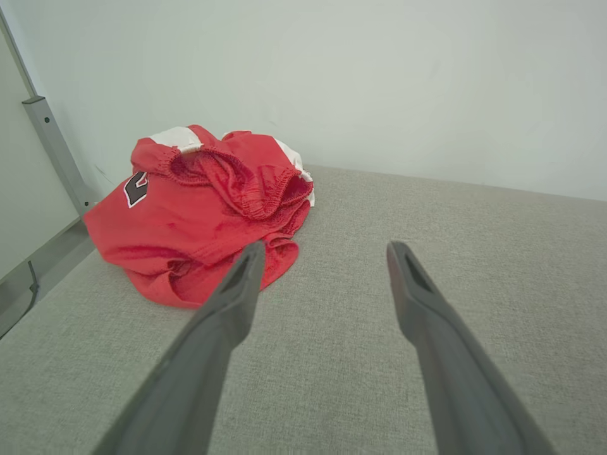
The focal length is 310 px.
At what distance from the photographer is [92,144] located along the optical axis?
0.722 meters

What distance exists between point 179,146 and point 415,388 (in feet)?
0.927

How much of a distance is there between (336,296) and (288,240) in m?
0.073

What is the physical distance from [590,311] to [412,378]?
0.170 metres

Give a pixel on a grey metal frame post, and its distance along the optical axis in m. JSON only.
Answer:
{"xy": [54, 148], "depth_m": 0.684}

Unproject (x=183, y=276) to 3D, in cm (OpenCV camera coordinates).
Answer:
(-10.4, 4.2, 27.7)

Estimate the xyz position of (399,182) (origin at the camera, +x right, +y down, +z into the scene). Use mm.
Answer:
(135, -64, 429)

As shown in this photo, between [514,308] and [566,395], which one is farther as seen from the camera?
[514,308]

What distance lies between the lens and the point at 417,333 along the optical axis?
7.8 cm

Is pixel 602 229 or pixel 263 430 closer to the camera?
pixel 263 430

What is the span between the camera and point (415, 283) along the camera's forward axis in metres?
0.085

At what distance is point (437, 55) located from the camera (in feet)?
1.572

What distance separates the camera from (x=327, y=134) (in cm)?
59.5

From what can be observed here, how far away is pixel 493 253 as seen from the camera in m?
0.295

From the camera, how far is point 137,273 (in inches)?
10.87

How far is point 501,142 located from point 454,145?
0.080m

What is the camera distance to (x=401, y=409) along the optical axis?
196 millimetres

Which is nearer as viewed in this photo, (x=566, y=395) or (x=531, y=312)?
(x=566, y=395)
